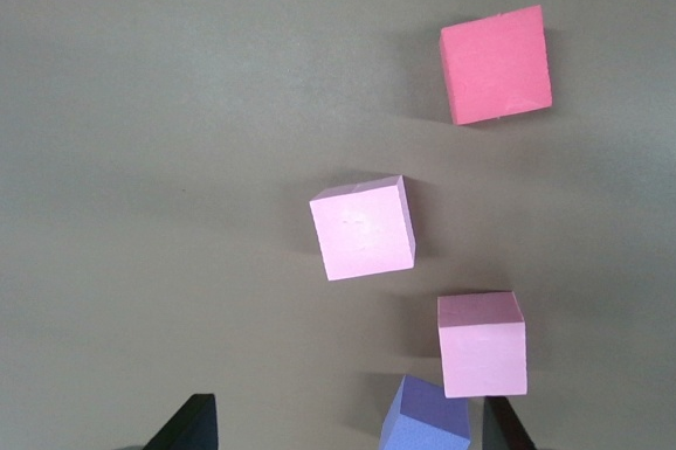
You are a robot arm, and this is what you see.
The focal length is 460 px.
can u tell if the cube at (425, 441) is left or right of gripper Right
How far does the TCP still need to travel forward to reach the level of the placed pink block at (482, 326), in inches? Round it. 6 in
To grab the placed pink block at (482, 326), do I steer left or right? Right
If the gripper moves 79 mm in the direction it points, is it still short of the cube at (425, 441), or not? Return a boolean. True
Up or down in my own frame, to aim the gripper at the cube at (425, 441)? Down
